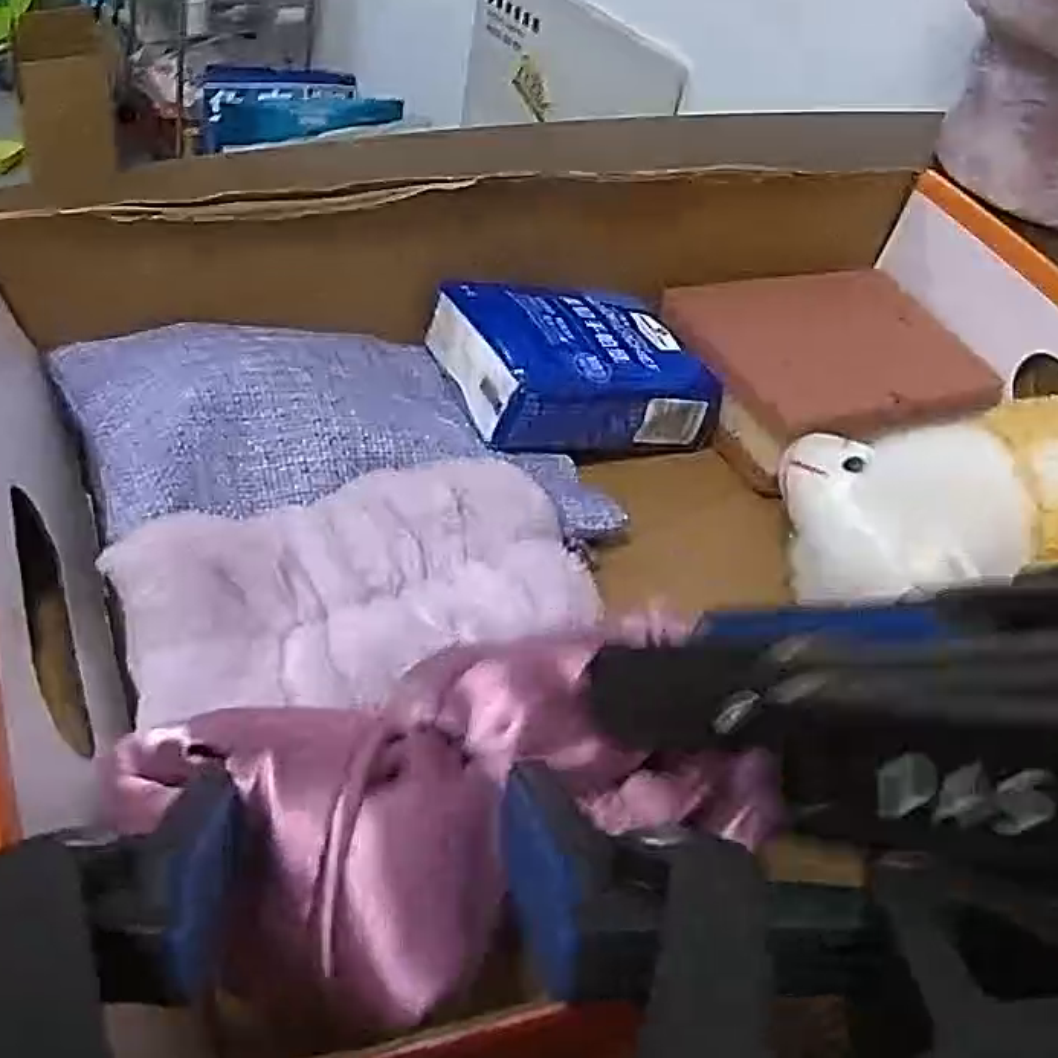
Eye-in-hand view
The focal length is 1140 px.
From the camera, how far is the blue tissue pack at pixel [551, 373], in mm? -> 303
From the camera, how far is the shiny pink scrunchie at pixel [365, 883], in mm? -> 132
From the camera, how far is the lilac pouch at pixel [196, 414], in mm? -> 266
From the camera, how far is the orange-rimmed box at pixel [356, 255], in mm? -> 317
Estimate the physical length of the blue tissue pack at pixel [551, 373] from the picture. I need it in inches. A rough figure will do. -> 3
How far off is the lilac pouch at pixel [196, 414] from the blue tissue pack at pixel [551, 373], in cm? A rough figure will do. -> 10
